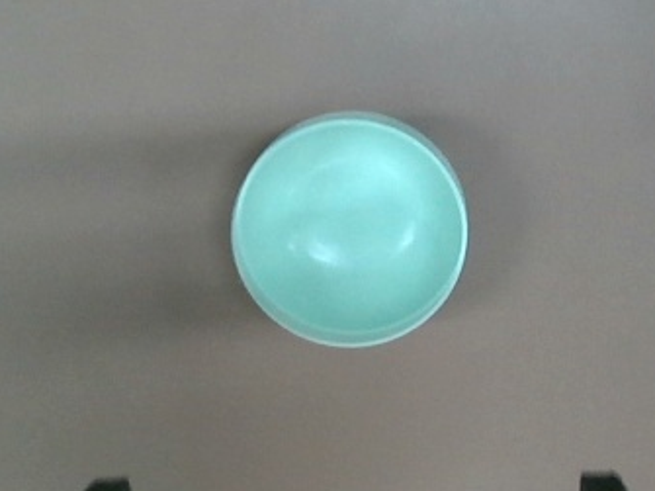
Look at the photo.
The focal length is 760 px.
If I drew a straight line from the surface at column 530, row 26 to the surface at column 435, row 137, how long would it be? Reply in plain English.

The actual distance between the surface at column 530, row 26 and the surface at column 435, row 137 is close to 9 centimeters.

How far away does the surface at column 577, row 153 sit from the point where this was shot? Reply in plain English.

The distance between the camera and the surface at column 577, row 153 comes out to 45 centimeters.

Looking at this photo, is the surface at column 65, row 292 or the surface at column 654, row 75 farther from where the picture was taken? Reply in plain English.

Comparing the surface at column 654, row 75 and the surface at column 65, row 292, the more distant object is the surface at column 65, row 292.

